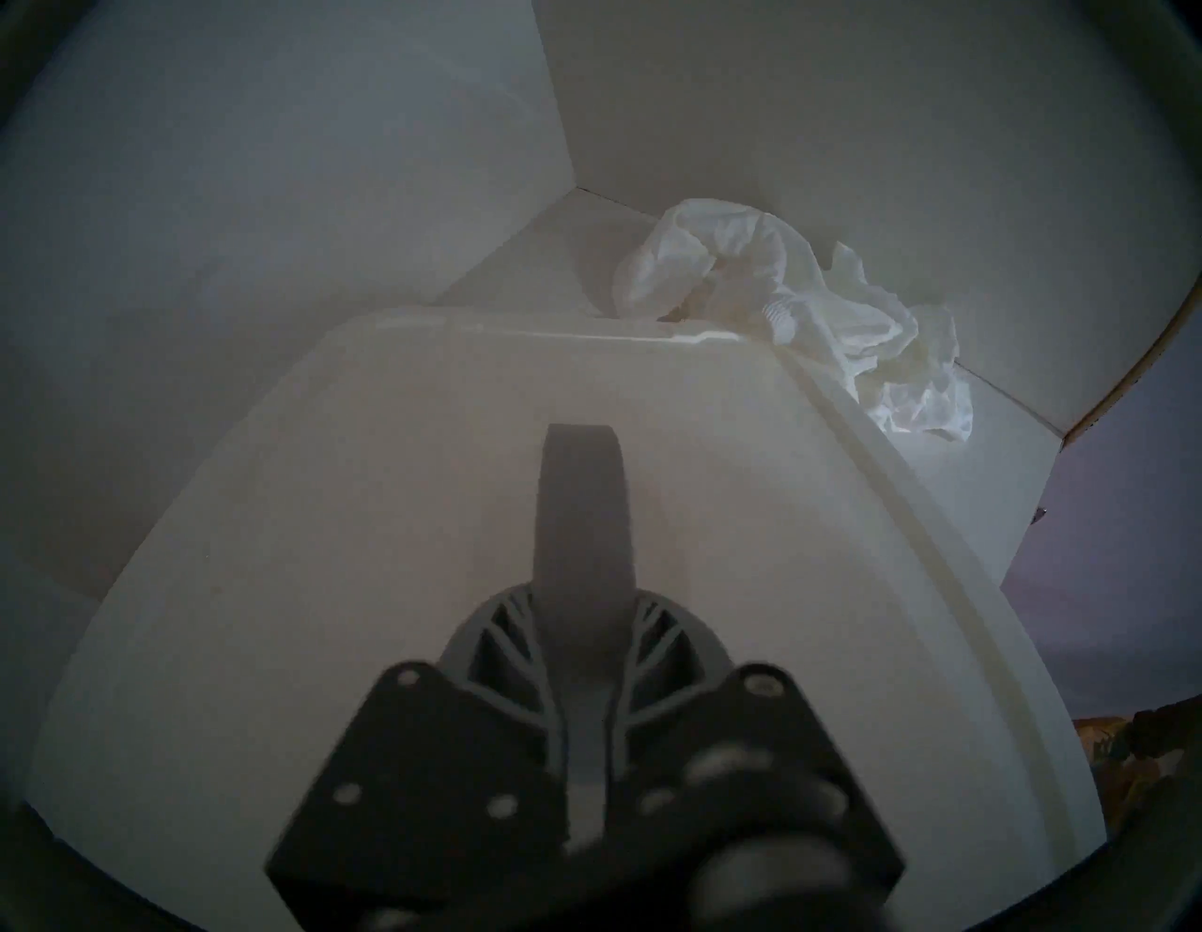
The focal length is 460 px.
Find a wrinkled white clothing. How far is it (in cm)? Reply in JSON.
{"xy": [799, 312], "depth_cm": 28.7}
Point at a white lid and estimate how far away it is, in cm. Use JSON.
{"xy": [391, 456], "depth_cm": 19.9}
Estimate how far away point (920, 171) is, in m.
0.24
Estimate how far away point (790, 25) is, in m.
0.22
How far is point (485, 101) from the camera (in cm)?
36.6
